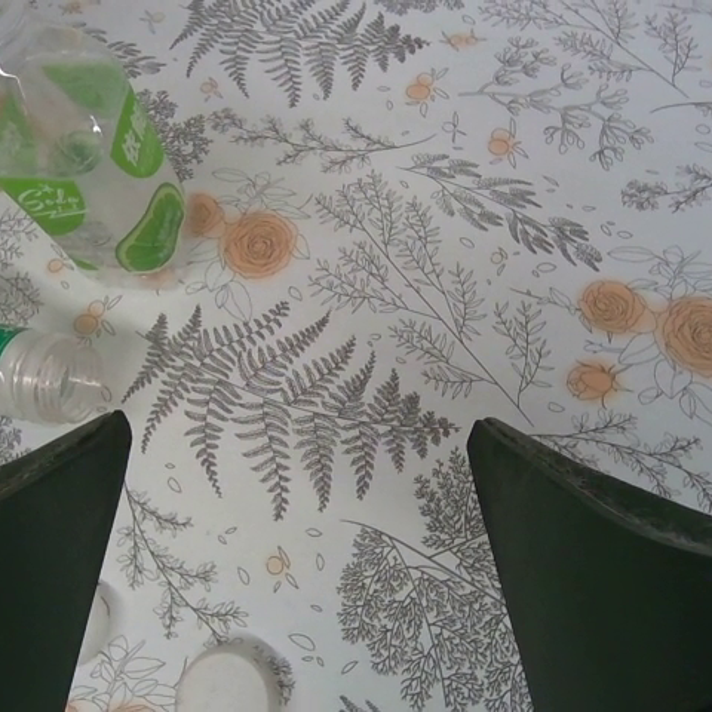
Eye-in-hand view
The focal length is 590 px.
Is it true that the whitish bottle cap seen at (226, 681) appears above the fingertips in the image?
No

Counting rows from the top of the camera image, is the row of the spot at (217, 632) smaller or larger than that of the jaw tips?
Larger

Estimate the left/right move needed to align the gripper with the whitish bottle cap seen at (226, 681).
Left: 1.1 inches

